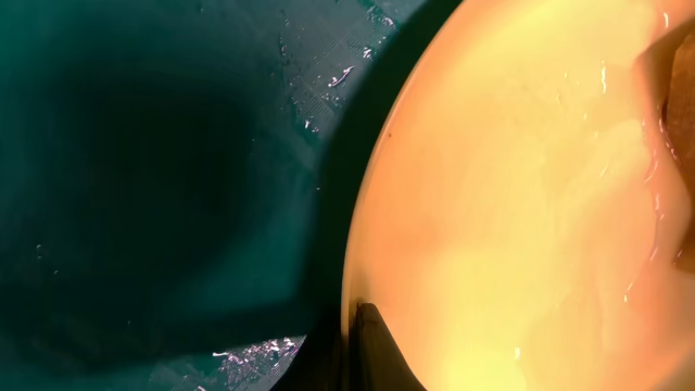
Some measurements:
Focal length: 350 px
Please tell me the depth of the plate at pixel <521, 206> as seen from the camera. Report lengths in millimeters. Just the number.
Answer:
107
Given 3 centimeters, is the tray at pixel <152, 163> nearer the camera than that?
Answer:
no
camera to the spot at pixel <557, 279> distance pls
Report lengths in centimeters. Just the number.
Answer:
11.8
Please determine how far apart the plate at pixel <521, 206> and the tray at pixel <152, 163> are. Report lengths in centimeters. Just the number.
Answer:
10.1
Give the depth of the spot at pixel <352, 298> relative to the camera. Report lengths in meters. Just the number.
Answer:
0.094
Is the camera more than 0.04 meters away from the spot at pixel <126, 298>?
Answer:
yes
